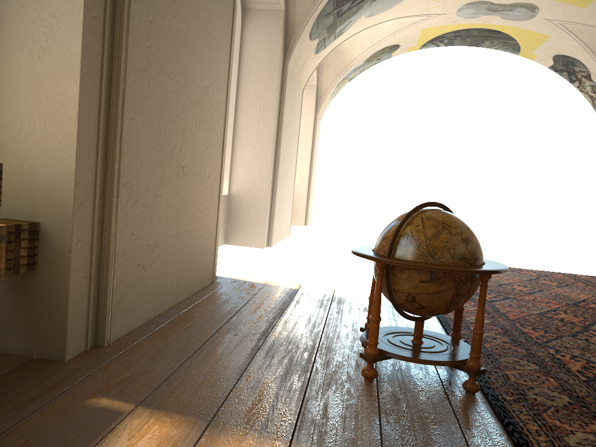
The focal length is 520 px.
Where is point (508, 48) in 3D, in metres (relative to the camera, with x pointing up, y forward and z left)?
(7.00, 19.45, -7.93)

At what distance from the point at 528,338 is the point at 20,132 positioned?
210 inches

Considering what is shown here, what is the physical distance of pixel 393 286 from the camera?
4.08 meters

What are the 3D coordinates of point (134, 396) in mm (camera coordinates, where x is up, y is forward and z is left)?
(-1066, 3379, 1069)

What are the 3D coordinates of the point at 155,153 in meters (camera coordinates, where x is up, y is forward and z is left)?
(0.76, 4.92, 1.36)

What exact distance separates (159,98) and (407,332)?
3172mm

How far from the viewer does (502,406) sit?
3.72 meters

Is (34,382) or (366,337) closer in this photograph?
(34,382)

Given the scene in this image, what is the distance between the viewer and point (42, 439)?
2.75m

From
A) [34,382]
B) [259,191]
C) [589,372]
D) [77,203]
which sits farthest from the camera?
[259,191]

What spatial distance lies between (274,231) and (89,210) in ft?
27.5

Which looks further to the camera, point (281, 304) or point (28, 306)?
point (281, 304)

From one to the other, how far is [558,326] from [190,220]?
4754 millimetres

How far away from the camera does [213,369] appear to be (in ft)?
13.1

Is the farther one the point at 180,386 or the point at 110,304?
the point at 110,304

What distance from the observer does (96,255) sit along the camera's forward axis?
164 inches

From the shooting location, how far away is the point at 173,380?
146 inches

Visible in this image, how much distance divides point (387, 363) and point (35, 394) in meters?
2.75

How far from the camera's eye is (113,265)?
14.1 ft

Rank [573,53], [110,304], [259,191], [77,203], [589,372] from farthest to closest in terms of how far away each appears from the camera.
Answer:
[573,53] → [259,191] → [589,372] → [110,304] → [77,203]

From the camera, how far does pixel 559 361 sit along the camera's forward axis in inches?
195

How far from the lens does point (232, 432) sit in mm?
3017

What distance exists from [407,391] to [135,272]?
2.61m
